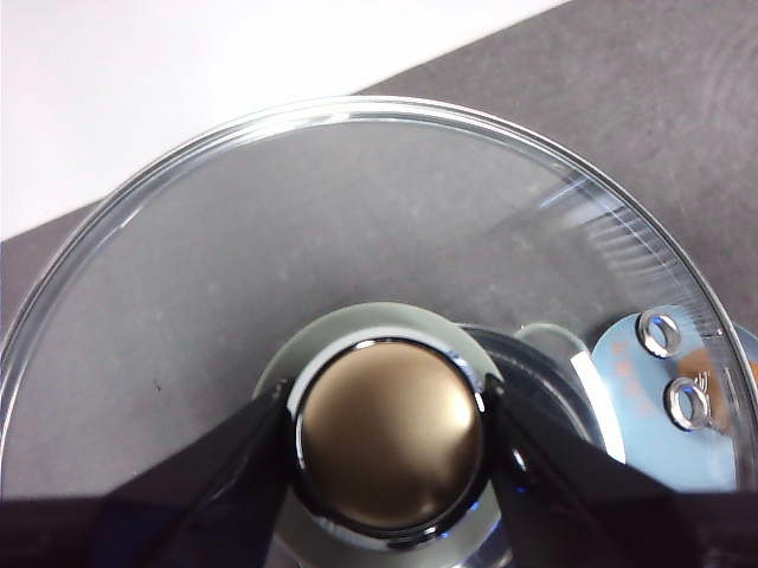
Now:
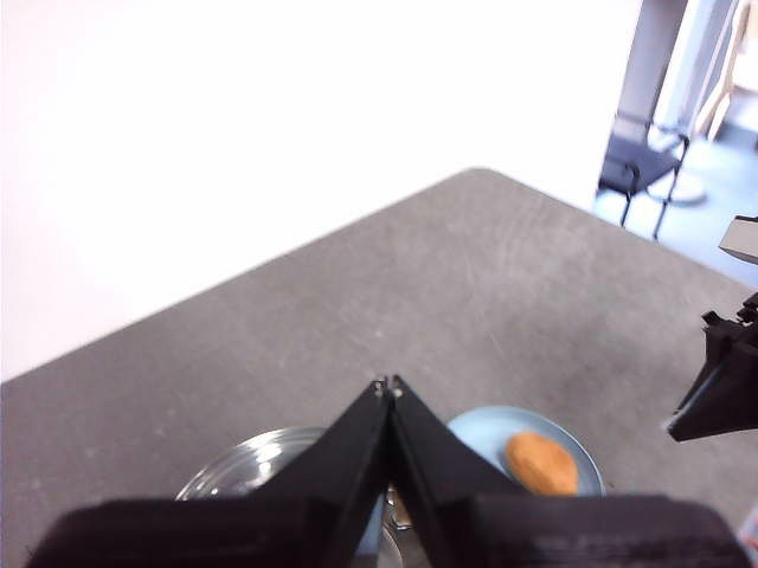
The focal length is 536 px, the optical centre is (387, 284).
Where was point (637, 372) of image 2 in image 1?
out of view
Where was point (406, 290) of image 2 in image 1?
[574, 132]
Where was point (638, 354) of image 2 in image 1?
out of view
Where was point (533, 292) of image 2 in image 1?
[744, 154]
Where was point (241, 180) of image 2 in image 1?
out of view
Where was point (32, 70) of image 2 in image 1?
out of view
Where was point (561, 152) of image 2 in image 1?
out of view
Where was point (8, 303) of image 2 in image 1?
[115, 107]
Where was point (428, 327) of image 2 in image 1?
hidden
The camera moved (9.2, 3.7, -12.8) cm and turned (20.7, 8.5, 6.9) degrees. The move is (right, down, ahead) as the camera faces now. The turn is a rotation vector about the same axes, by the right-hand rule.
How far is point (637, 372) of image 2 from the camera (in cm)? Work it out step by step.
In image 1: out of view, so can't triangulate
Depth by eye ≈ 75.0 cm
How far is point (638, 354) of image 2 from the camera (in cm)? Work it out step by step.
In image 1: out of view, so can't triangulate
Depth by eye ≈ 77.6 cm
